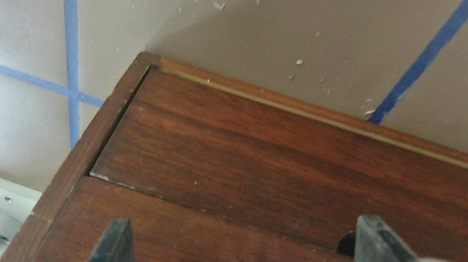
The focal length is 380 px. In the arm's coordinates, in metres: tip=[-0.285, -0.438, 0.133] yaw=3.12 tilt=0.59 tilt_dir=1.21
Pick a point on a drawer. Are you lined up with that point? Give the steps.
Drawer: pixel (274, 169)
Spot straight below the gripper: (279, 49)
Gap right in the picture ~ 0.008 m
Gap up in the picture ~ -0.040 m
Picture right, in the arm's axes = (cos(yaw), sin(yaw)) = (cos(3.12), sin(3.12)) = (-1.000, 0.022)
Picture up, in the arm's axes = (-sin(yaw), cos(yaw)) = (-0.022, -1.000)
Move = gap right * picture right + gap up * picture up = 0.008 * (-1.000, 0.022) + (-0.040) * (-0.022, -1.000) = (-0.007, 0.040) m
New position = tip + move = (-0.285, -0.438) + (-0.007, 0.040) = (-0.292, -0.398) m
Distance to move = sqrt((-0.007)**2 + 0.040**2) = 0.041 m
Lined up (within 0.02 m)? 0.041 >= 0.02, so no
